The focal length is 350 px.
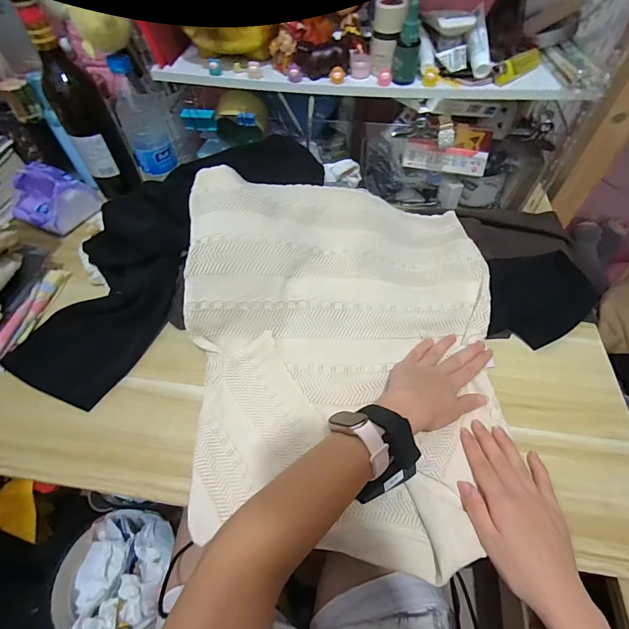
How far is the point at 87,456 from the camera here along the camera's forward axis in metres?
0.383

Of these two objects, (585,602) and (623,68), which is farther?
(623,68)

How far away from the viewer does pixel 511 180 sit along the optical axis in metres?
0.583

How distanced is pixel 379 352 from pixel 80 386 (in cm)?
37.3

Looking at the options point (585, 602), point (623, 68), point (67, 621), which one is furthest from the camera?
point (67, 621)

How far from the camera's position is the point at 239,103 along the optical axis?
55.0 cm

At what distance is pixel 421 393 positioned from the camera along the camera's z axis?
360 mm

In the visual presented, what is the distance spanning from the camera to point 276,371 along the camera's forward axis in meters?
0.436

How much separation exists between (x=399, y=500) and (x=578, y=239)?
2.534 feet

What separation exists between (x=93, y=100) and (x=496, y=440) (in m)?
0.729

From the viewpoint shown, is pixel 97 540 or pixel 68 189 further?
pixel 97 540

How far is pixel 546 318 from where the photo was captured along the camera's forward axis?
47.3 centimetres

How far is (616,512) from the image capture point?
0.350m

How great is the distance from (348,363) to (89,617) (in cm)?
75.6

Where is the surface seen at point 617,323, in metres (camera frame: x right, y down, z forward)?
(0.613, 0.017, 0.717)

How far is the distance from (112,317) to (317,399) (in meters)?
0.308

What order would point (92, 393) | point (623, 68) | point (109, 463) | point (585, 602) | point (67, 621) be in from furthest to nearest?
point (67, 621) > point (623, 68) > point (92, 393) > point (109, 463) > point (585, 602)

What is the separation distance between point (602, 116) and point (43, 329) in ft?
2.945

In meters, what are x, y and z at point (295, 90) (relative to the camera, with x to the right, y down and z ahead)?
(-0.027, -0.310, 0.492)

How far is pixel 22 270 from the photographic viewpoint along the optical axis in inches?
18.75

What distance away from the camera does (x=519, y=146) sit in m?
0.566

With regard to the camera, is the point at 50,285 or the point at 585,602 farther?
the point at 50,285

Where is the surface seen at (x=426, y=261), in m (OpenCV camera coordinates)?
(0.157, -0.074, 0.498)
